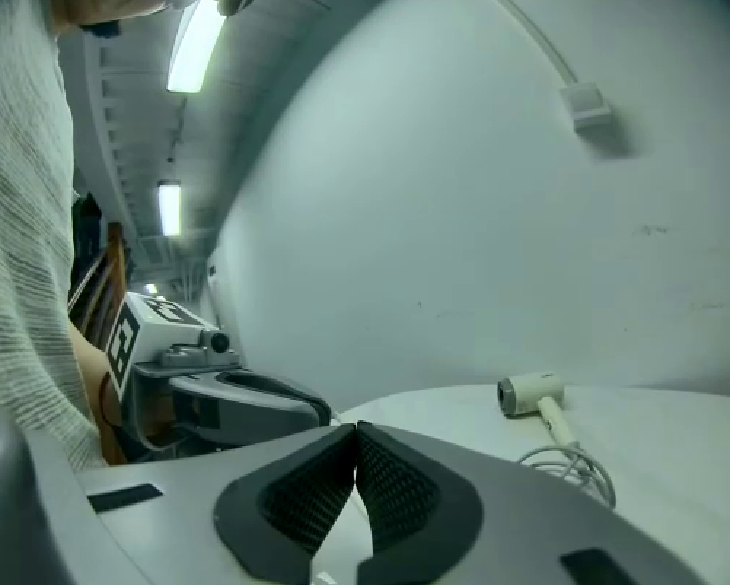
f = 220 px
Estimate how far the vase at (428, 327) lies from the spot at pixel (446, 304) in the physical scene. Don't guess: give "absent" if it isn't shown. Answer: absent
